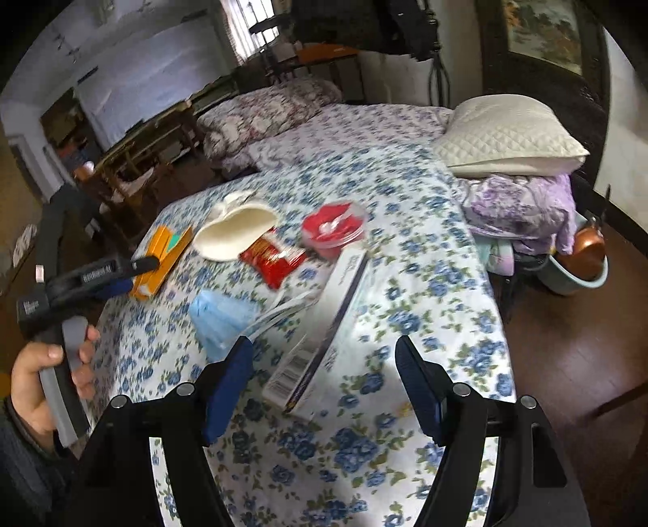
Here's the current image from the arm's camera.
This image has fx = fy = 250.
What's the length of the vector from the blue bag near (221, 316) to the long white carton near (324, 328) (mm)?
84

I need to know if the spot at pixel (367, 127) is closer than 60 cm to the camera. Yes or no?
No.

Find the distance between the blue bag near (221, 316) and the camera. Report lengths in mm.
169

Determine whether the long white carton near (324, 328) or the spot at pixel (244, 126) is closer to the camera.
long white carton near (324, 328)

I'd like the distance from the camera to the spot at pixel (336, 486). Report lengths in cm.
10.6

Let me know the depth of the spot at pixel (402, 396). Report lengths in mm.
131

